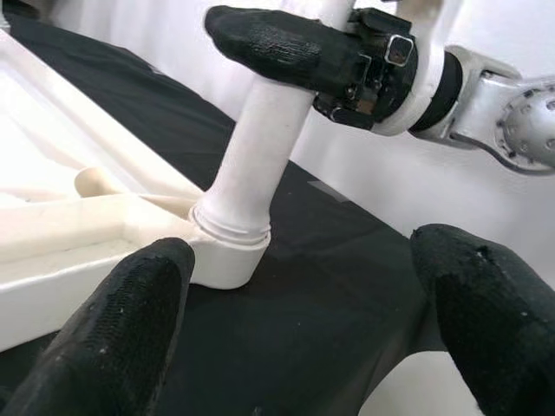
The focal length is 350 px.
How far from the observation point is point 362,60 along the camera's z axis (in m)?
0.171

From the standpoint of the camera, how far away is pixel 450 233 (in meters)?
0.090

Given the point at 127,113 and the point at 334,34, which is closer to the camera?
the point at 334,34

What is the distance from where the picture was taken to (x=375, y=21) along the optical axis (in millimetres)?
168

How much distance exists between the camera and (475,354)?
0.073m

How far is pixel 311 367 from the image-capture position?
0.708ft

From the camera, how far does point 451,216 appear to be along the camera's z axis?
41.4 cm

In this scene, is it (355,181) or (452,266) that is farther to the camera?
(355,181)

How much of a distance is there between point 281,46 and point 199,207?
0.368 ft

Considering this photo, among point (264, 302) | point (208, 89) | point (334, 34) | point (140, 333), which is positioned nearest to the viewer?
point (140, 333)

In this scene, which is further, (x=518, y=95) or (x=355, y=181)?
(x=355, y=181)

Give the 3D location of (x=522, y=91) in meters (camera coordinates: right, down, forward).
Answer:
(0.133, -0.064, 0.192)

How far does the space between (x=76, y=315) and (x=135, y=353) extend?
0.013m

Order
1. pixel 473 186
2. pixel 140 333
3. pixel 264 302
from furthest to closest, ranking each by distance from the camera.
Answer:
pixel 473 186 > pixel 264 302 > pixel 140 333

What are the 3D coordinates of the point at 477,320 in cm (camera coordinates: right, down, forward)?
(4.0, 2.3, 7.2)

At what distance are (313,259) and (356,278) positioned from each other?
0.043 metres

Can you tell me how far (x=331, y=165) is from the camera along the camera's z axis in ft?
1.646

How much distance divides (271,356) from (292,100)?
0.485 feet

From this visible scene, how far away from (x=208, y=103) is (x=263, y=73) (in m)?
0.513

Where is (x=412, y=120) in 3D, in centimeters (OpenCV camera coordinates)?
(7.2, -4.8, 19.1)

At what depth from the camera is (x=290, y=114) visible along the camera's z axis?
0.189 metres

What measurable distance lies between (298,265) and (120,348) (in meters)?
0.245

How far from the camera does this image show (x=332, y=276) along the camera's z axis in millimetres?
308
